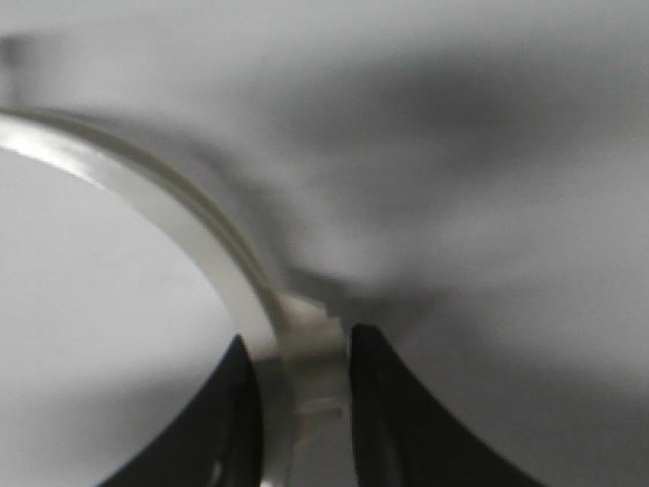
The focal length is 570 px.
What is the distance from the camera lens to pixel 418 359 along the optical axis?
136mm

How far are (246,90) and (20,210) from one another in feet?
0.190

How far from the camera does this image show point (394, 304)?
13.4cm

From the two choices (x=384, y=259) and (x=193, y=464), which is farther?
(x=384, y=259)

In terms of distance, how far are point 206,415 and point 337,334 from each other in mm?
32

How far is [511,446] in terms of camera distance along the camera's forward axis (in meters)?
0.139

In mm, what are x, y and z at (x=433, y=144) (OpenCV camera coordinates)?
(24, -22, 129)

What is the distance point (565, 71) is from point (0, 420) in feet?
0.496

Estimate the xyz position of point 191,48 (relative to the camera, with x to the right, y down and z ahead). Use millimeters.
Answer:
(-29, -43, 124)

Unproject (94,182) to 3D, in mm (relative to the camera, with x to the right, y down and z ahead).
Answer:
(-40, -11, 98)

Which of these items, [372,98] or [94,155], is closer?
[94,155]

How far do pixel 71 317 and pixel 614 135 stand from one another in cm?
12.9

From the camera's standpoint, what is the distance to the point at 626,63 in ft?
0.418

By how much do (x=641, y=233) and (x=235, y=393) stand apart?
98 millimetres

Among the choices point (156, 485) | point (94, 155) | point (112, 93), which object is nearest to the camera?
point (156, 485)

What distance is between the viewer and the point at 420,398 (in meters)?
0.088

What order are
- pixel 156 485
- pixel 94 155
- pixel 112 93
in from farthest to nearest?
pixel 112 93, pixel 94 155, pixel 156 485

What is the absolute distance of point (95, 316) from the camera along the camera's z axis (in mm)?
132

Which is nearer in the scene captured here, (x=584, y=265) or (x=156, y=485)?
(x=156, y=485)

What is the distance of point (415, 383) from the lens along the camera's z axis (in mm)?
92

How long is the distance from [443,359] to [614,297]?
41 millimetres

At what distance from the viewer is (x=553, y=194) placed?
0.131 m

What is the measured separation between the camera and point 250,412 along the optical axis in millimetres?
84
